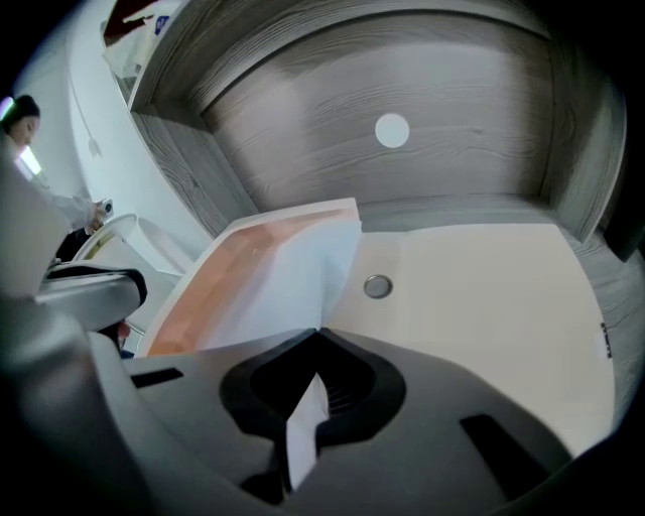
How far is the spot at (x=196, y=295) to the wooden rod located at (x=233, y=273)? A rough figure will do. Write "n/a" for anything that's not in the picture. n/a
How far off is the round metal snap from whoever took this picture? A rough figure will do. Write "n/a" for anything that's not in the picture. Looks like 6 inches.
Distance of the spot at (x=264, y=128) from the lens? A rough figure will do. I'd say 8 inches.
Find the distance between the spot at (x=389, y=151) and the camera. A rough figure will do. It's roughly 8 inches from the lens.
